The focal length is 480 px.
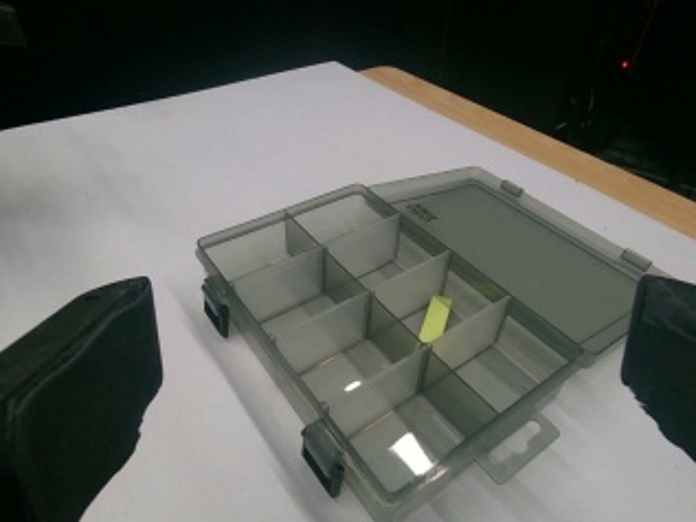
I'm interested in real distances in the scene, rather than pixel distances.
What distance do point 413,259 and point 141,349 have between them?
0.283m

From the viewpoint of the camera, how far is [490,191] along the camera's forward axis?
0.422 metres

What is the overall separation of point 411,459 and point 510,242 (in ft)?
0.645

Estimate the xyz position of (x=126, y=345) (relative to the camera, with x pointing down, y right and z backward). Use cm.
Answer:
(1.3, -3.5, -7.4)

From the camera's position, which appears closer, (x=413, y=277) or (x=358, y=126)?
(x=413, y=277)

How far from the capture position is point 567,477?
236 millimetres

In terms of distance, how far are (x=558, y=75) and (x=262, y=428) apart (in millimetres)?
1513

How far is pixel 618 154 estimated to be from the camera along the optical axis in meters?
1.677

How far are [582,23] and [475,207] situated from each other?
124.5 cm

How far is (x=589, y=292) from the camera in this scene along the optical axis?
32.7 centimetres

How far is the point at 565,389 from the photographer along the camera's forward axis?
0.275 metres

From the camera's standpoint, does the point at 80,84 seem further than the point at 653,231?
Yes

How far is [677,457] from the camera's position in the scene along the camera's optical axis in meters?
0.246

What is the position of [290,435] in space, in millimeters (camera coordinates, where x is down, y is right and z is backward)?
(91, -30, -248)

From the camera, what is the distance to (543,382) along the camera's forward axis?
0.743ft

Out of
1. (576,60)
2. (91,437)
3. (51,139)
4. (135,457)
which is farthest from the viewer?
(576,60)

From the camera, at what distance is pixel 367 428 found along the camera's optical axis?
249 millimetres

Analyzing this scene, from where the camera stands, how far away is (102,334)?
0.226 feet

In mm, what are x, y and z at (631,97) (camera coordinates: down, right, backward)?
(-578, 1001, -1673)

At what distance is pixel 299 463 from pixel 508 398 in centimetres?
12.1

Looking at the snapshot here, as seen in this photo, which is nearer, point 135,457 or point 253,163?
point 135,457

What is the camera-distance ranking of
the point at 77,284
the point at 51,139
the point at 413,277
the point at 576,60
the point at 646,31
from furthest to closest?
the point at 646,31
the point at 576,60
the point at 51,139
the point at 77,284
the point at 413,277

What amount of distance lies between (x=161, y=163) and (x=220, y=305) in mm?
239
